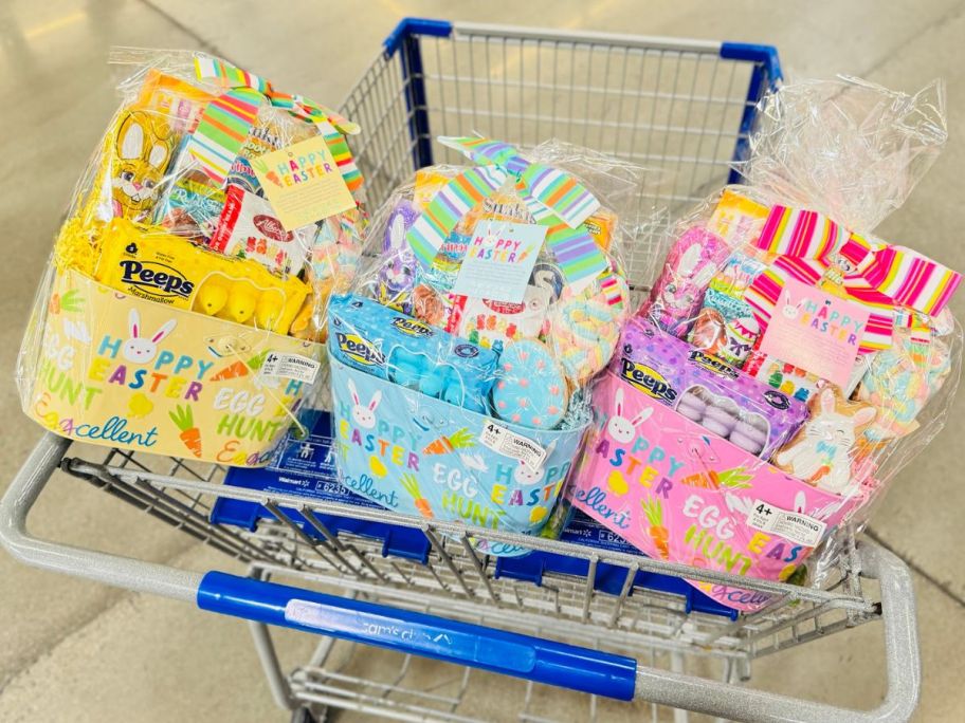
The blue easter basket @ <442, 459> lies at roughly 79.3 cm from the camera.
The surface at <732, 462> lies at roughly 75.5 cm from the camera.
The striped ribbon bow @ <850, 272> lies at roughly 79.2 cm from the camera.
